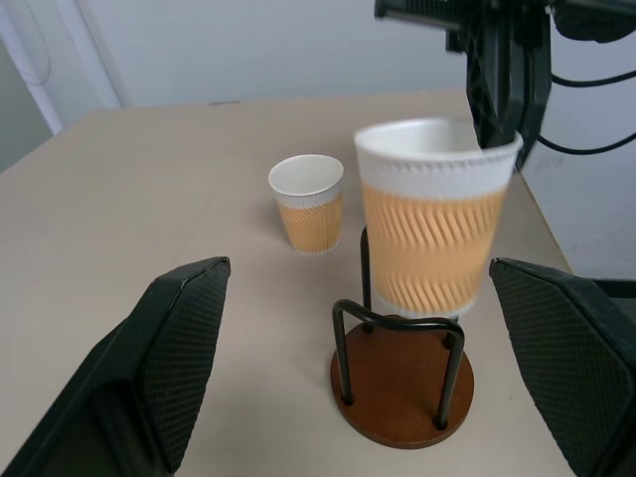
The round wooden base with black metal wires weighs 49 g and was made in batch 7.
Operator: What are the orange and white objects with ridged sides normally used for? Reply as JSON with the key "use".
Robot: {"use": "holding drinks"}
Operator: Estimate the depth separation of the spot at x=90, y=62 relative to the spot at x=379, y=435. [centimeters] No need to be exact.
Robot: Approximately 56 cm.
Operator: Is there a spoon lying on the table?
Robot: No, there isn't.
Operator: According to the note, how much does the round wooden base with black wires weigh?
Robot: 49 g
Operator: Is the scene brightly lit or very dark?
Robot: Brightly lit
